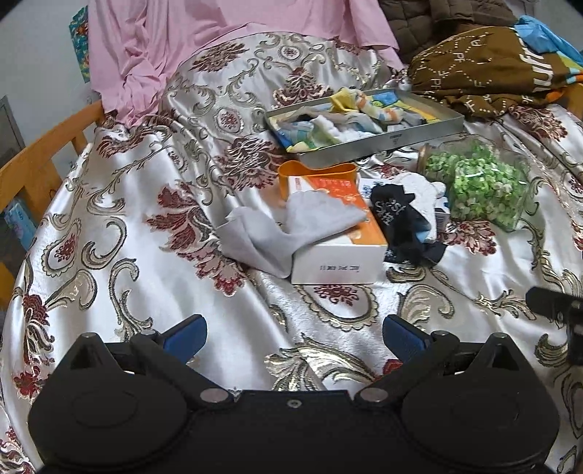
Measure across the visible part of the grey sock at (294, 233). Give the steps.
Real span ≈ 11.8 cm
Edge pixels: (223, 252), (365, 216)
Span in pixels = √((365 - 223)² + (252 - 216)²) = 146 px
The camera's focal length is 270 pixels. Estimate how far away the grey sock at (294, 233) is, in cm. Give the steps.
Depth = focal length × real span / span in pixels = 270 × 11.8 / 146 = 21.8 cm
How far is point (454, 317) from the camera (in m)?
0.186
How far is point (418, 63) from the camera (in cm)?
51.1
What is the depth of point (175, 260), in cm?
21.8
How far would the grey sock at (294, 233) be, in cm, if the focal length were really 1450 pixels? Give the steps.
Depth = focal length × real span / span in pixels = 1450 × 11.8 / 146 = 117.2 cm
